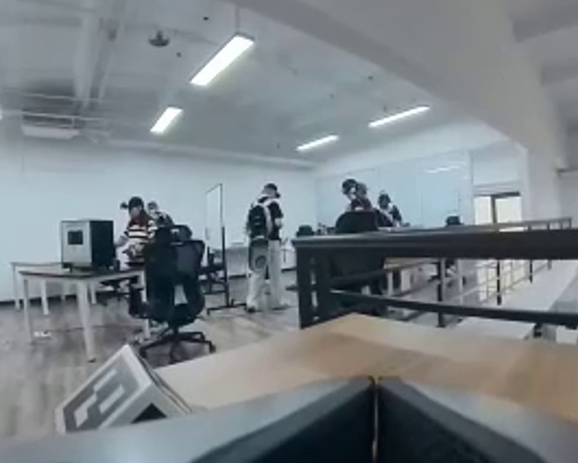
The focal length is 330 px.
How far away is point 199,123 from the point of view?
532.2cm

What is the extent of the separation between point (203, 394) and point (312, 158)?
5.555 meters

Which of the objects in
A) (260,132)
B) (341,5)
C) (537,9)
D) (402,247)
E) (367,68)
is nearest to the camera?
(402,247)

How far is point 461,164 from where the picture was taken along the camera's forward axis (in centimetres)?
443.2

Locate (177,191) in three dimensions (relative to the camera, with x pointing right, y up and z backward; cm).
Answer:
(-179.5, 63.1, -535.9)

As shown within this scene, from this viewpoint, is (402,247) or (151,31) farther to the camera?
(151,31)

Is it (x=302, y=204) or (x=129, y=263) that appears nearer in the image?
(x=129, y=263)

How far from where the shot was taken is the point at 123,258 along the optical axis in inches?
137.14

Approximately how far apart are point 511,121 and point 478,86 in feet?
2.898

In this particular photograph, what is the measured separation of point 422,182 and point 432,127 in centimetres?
91.2

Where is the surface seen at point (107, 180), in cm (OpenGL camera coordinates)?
(-277.8, 74.6, -494.1)

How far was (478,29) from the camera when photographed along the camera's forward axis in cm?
249.2

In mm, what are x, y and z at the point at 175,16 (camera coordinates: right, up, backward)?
(-1316, 2251, -3211)

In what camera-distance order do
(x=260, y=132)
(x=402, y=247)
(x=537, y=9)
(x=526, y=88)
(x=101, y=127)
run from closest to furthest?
(x=402, y=247) < (x=537, y=9) < (x=526, y=88) < (x=101, y=127) < (x=260, y=132)

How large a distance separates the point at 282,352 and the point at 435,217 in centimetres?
447.3

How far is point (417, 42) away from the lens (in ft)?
6.370

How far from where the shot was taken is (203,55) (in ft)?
13.068

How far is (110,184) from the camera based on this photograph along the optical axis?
4.961m

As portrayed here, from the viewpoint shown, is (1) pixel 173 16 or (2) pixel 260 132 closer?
(1) pixel 173 16

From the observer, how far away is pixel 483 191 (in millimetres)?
4282

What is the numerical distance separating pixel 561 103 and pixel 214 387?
5976mm

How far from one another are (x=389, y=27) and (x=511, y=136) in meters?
2.527

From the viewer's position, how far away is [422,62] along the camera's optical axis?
1.965 meters
